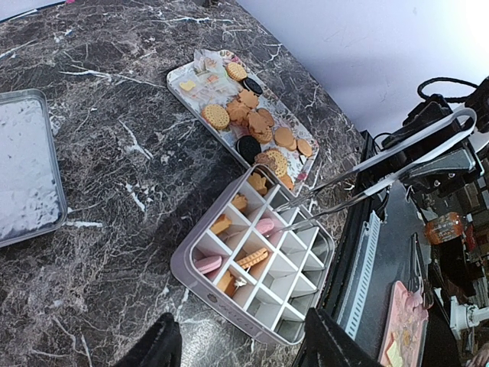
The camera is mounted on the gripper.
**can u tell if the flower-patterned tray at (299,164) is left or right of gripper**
Right

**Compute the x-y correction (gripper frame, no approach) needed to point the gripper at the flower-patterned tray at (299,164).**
11.6 cm to the right / 8.1 cm down

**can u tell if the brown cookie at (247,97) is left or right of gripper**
Right

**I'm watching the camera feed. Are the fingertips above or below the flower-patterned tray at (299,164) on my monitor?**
Below

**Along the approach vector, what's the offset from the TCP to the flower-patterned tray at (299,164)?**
41.4 cm

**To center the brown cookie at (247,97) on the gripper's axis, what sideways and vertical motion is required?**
1.2 cm to the right / 4.4 cm up

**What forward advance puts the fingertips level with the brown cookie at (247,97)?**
43.0 cm

